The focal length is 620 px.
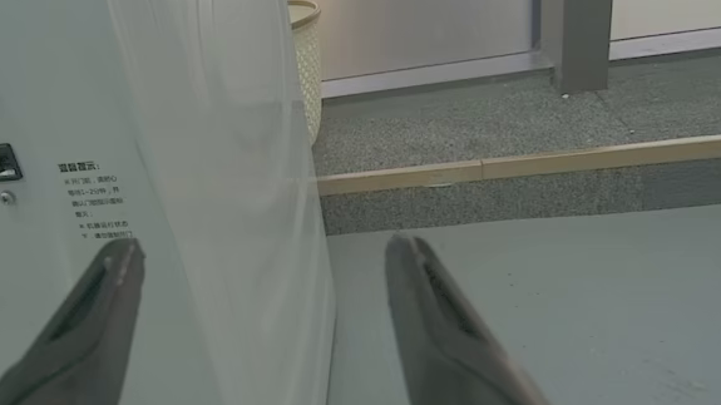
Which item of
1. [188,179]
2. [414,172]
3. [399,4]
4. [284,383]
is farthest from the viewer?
[399,4]

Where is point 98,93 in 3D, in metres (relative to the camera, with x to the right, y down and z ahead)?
(-0.125, -0.051, 0.277)

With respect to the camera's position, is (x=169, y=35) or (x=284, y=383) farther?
(x=284, y=383)

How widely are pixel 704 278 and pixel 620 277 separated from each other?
4.12 inches

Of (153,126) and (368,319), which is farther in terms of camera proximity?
(368,319)

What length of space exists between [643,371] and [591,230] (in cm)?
29.6

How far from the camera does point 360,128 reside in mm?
1201

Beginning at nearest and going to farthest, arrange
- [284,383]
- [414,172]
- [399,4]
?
[284,383] → [414,172] → [399,4]

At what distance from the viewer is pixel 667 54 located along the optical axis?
4.102 ft

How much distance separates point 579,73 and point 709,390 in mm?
615

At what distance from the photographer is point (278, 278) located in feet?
1.806

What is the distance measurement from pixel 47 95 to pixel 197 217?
11.2 cm

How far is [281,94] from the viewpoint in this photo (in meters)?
0.608

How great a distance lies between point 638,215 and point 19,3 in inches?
40.07

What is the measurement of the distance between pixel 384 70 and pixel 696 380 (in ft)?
2.624

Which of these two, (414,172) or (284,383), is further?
(414,172)

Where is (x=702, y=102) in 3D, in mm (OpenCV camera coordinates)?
(563, -169, 1117)

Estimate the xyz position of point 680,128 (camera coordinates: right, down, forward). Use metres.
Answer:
(0.494, -0.118, 1.050)

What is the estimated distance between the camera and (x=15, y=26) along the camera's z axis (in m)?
0.260

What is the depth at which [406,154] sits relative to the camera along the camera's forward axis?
1.088 meters

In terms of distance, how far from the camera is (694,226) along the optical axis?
103.2 centimetres

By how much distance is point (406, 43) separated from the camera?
1.299 m

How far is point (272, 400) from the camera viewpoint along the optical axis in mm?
500
